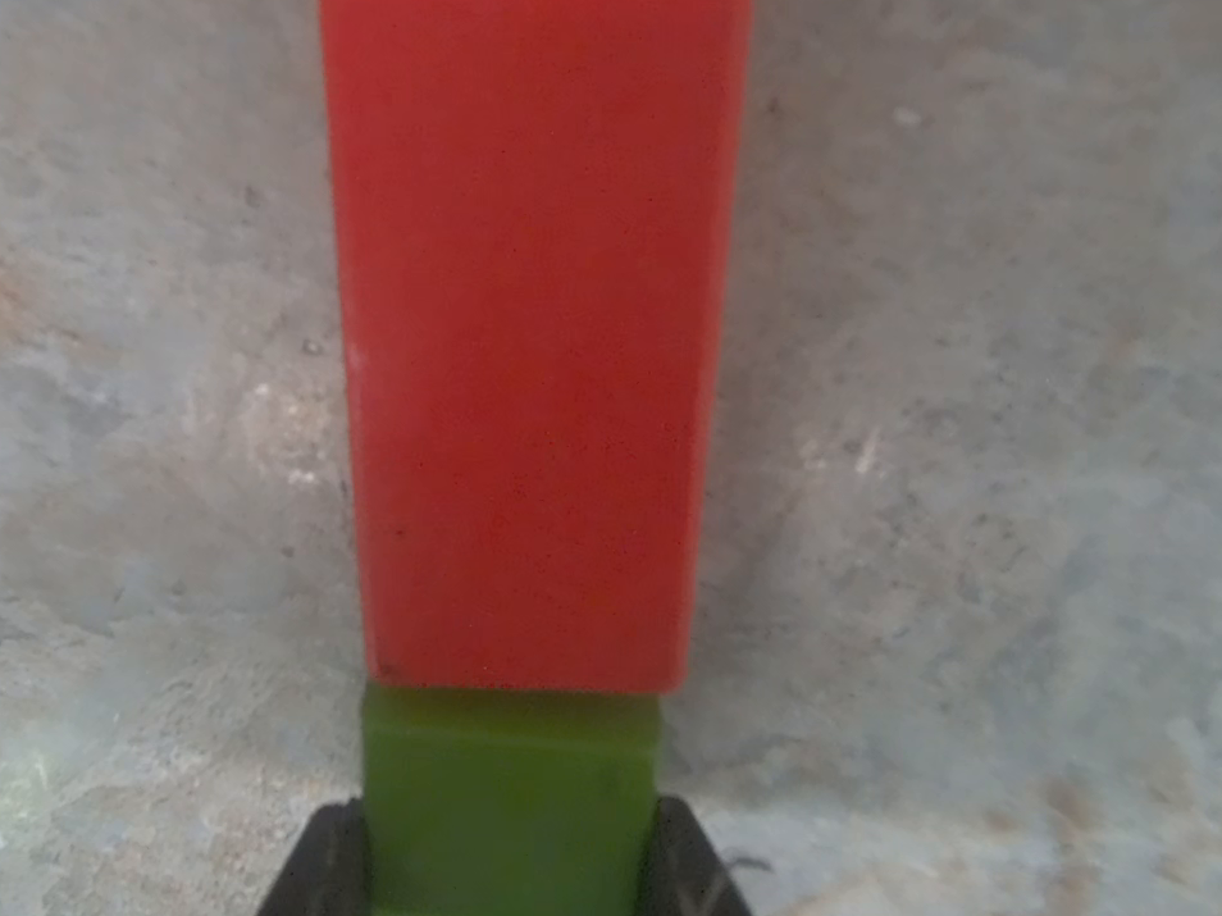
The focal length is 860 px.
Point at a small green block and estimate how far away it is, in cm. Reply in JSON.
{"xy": [500, 768], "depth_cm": 8.5}
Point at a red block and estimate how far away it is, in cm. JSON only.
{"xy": [530, 304], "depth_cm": 6.5}
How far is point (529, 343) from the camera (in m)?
0.07
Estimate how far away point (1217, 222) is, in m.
0.07
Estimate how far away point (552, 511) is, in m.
0.07
